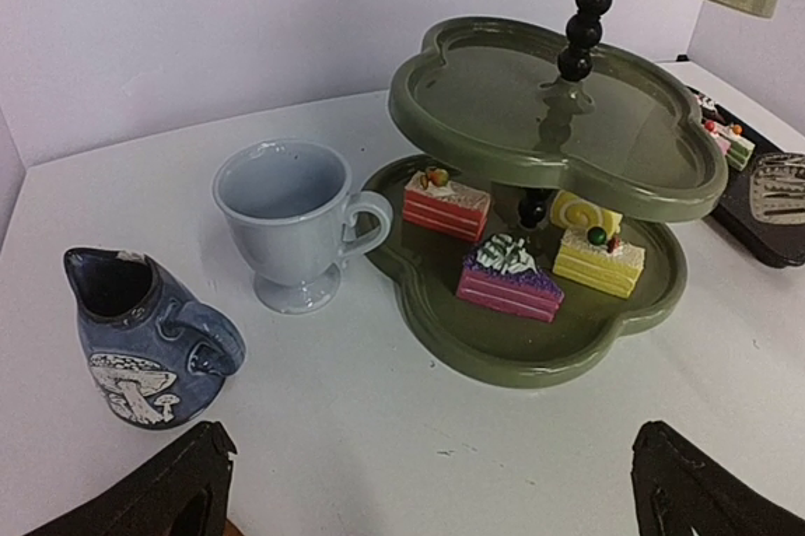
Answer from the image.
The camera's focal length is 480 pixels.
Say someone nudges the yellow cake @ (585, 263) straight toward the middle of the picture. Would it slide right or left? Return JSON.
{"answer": "left"}
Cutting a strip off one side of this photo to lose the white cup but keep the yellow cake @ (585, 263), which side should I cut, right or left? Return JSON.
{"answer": "left"}
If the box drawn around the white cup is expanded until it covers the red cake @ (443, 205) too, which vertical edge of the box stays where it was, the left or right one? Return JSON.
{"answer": "left"}
